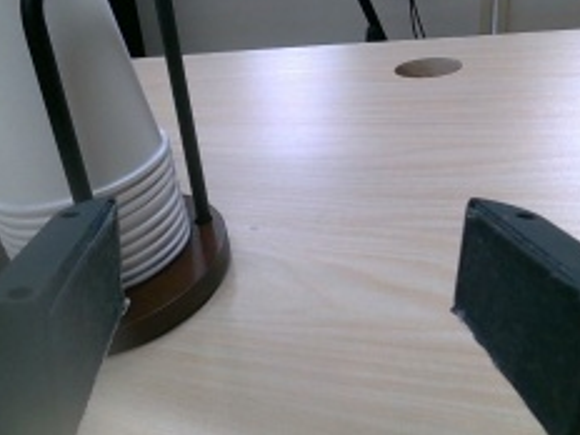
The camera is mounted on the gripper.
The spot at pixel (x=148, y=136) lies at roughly 7.9 inches from the camera.
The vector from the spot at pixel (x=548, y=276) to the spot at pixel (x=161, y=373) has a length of 5.5 inches.
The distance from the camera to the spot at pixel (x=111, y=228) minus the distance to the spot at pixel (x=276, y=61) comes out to -16.0 inches.
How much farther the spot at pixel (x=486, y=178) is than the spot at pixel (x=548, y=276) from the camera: 7.5 inches.
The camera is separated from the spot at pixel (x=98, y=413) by 6.8 inches.
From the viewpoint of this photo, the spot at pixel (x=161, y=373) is 7.3 inches away.
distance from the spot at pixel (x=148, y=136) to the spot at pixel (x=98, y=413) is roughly 3.9 inches
